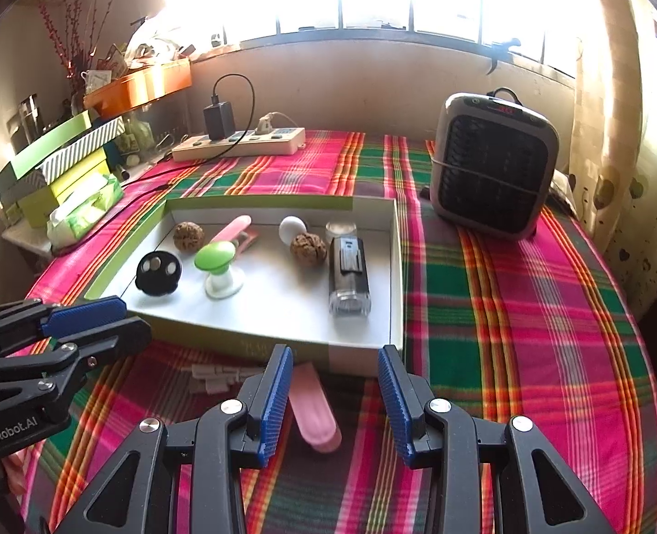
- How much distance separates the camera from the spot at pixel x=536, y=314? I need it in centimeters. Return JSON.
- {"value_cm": 18.2}
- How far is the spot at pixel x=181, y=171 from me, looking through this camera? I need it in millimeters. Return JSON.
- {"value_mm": 424}
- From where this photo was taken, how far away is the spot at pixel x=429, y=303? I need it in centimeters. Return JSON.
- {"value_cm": 19.9}
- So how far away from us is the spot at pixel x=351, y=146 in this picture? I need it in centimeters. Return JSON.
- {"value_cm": 44.3}
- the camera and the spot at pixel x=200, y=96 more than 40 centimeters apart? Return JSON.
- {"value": true}
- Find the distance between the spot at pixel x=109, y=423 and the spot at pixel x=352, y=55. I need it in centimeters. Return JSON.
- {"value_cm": 65.3}
